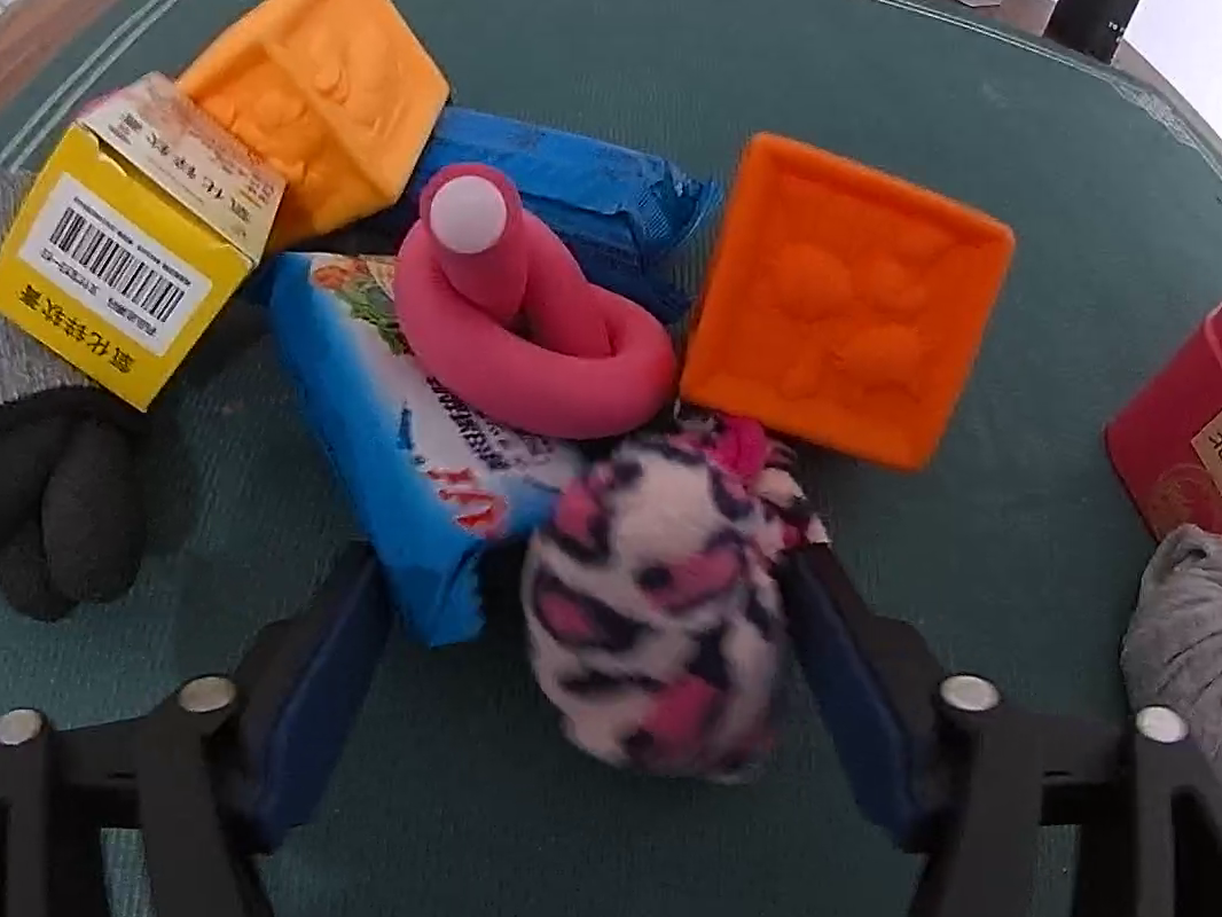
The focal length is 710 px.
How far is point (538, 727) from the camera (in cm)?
11.7
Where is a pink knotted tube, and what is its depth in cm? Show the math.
Position in the image: (533, 306)
Opposite edges: (452, 394), (577, 262)
Size in pixels = √((577 − 452)² + (394 − 262)²) = 182 px
Real size ≈ 3.4 cm
Distance = focal length × real size ÷ size in pixels = 710 × 3.4 ÷ 182 = 13.3 cm
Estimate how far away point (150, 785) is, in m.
0.054
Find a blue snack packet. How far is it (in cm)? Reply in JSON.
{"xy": [407, 444], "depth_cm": 11.2}
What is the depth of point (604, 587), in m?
0.090
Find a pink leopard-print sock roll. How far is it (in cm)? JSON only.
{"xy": [659, 604], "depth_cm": 8.9}
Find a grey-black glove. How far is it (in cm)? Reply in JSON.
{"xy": [6, 432], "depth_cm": 9.8}
